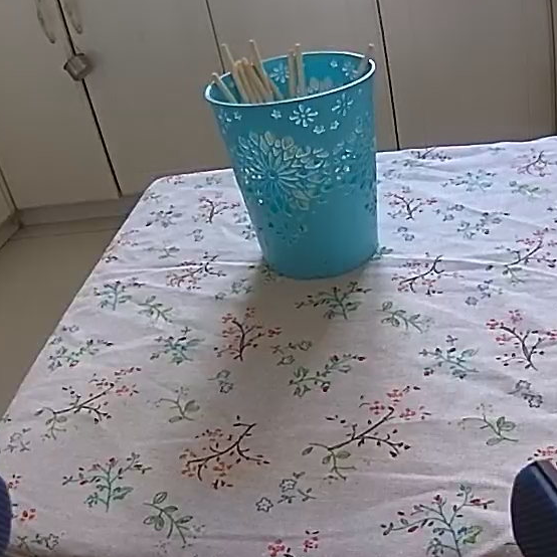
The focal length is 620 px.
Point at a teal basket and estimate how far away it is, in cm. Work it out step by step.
Position in the image: (304, 155)
Edge pixels: (240, 189), (374, 148)
Apparent size = sqrt((374 - 240)**2 + (189 - 148)**2) = 140 px
Actual size ~ 10.8 cm
Distance from the camera = focal length * actual size / apparent size = 620 * 10.8 / 140 = 47.8 cm
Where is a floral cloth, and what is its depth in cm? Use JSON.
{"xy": [237, 454], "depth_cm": 36.9}
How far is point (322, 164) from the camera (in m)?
0.442
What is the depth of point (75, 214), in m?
1.702
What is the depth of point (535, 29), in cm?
112.3
